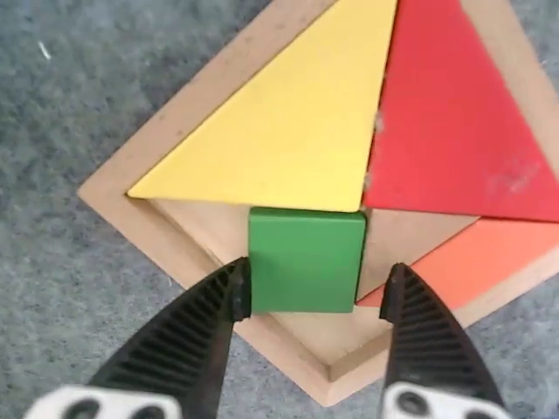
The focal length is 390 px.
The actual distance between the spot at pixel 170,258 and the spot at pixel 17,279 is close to 5.8cm.
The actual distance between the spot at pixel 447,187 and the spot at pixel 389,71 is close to 3.9cm.
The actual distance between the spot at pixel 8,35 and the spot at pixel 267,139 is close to 7.5cm.
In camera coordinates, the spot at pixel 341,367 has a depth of 14.9cm.
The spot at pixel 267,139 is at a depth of 10.9cm.
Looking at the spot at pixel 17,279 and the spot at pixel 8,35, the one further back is the spot at pixel 17,279.
